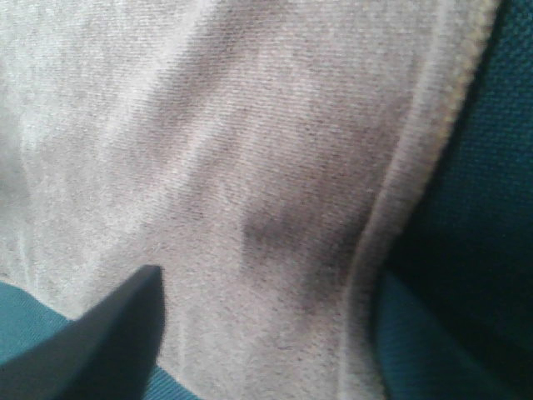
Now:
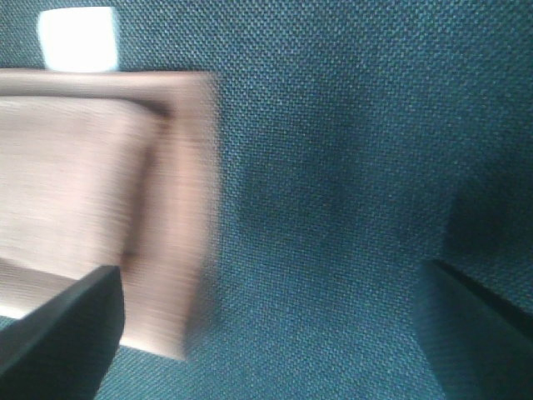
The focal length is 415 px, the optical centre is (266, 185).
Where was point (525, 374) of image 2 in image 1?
on the gripper
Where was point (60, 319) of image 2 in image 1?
on the gripper
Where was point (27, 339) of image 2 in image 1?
on the gripper
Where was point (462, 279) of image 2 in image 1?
on the gripper
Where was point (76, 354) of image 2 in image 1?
on the gripper
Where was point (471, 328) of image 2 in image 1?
on the gripper
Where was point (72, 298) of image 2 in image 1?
on the gripper
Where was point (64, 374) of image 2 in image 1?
on the gripper
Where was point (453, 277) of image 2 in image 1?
on the gripper
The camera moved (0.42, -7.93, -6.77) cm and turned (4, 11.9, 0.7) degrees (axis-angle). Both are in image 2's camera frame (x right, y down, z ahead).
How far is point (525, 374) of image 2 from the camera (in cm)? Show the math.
In image 1: it moves with the camera, so can't triangulate
Depth by eye: about 7.4 cm
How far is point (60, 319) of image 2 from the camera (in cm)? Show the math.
In image 1: it moves with the camera, so can't triangulate
Depth by eye: about 8.7 cm
